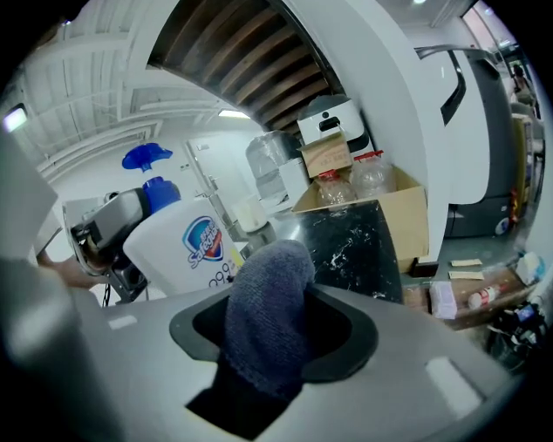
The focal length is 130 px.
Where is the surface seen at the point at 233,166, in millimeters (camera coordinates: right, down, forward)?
(-1009, -1266, 2861)

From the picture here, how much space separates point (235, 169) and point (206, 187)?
2.973ft

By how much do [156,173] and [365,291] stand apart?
8.965 ft

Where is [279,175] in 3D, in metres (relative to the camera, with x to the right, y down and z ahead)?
(0.034, -0.501, 1.405)

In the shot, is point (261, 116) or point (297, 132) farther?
point (297, 132)

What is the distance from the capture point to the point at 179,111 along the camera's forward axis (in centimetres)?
141.8

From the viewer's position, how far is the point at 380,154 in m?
0.63

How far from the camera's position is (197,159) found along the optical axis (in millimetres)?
2201

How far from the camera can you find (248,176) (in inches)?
124.99

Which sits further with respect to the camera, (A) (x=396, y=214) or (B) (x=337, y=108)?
(B) (x=337, y=108)

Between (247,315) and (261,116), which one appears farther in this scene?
(261,116)

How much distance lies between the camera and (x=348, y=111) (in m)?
0.74

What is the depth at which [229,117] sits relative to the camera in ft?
9.17

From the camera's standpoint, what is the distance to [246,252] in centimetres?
28.3

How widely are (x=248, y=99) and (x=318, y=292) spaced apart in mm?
2251

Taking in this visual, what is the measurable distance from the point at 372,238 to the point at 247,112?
226.1cm

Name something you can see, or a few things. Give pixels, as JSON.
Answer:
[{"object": "grey-blue cloth", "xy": [267, 315]}, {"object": "soap dispenser", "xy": [185, 244]}]

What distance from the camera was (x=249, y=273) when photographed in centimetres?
7.8
